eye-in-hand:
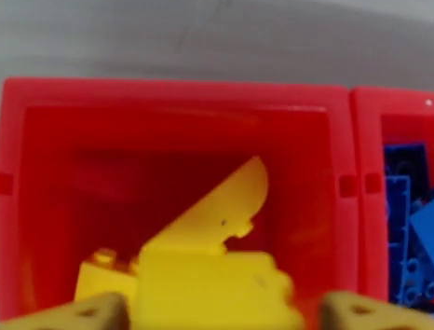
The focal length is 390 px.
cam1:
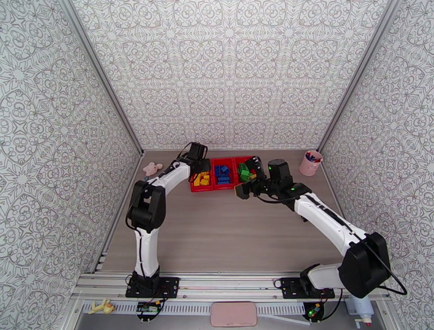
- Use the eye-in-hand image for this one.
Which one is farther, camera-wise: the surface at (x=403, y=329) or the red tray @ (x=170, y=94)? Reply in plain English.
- The red tray @ (x=170, y=94) is the farther one.
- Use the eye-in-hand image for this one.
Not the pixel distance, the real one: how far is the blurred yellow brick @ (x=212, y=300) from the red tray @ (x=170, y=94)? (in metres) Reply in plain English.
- That's roughly 0.063 metres.
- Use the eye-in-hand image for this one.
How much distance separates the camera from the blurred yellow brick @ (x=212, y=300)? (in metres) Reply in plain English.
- Roughly 0.098 metres from the viewpoint.
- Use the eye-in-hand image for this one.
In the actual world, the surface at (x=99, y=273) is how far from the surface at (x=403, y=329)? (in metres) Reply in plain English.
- I'd say 0.118 metres.
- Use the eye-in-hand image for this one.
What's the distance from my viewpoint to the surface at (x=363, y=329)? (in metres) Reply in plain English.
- I'd estimate 0.071 metres.
